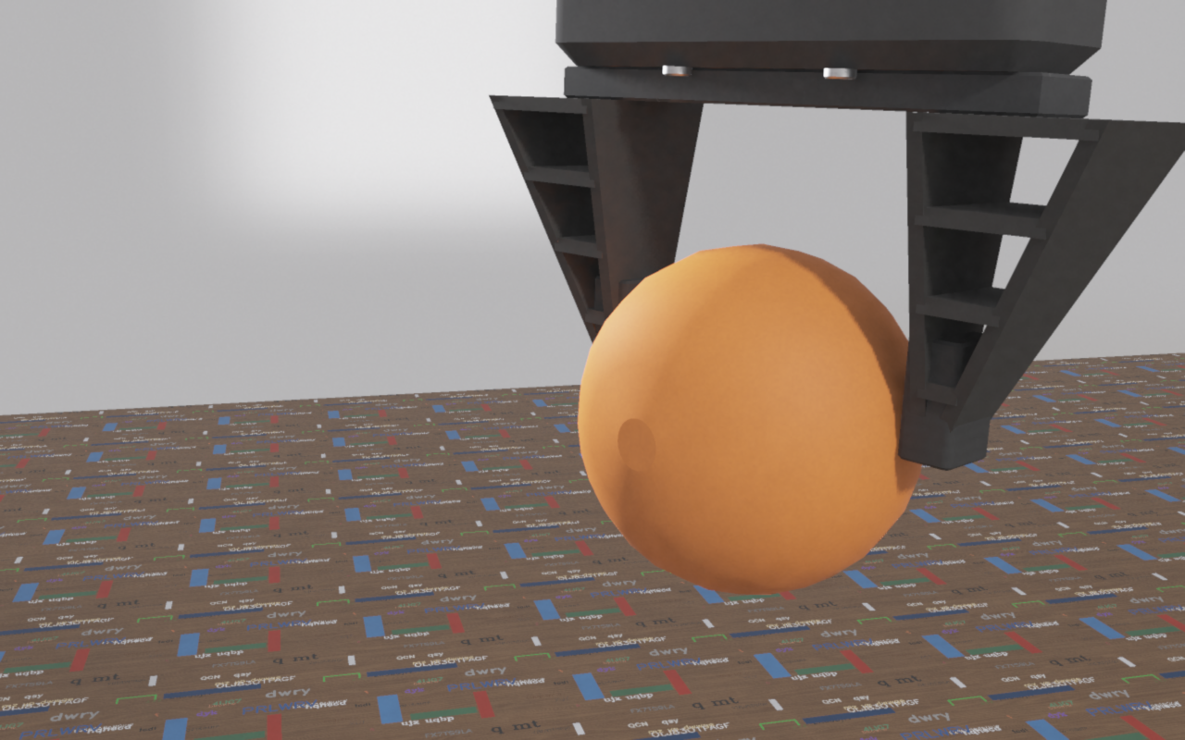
**Question:** Give me the direct distance from the spot at pixel (1155, 598) to the spot at pixel (370, 593). (Unit: meters) Reply in plain English.
**Answer:** Approximately 1.68 metres.

**Question:** Depth to the spot at pixel (1155, 598), please. (Unit: meters) Reply in plain English.
**Answer:** Roughly 2.63 metres.

**Question:** which one closer to camera, the spot at pixel (832, 662) or the spot at pixel (251, 443)? Reply in plain English.
**Answer:** the spot at pixel (832, 662)

